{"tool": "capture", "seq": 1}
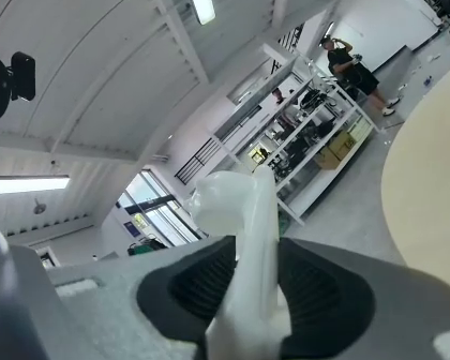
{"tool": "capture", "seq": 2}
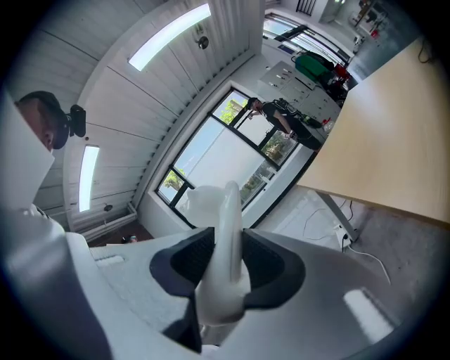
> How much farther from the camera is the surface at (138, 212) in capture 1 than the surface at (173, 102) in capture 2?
332 cm
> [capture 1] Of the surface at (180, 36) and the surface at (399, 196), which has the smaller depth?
the surface at (399, 196)
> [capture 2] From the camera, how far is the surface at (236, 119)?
approximately 230 cm
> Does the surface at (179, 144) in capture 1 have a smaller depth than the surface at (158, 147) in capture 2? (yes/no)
no
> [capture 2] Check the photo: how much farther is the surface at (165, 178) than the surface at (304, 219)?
approximately 149 cm
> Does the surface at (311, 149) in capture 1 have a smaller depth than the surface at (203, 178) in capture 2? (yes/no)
yes
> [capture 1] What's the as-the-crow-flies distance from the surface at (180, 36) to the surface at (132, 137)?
approximately 175 cm
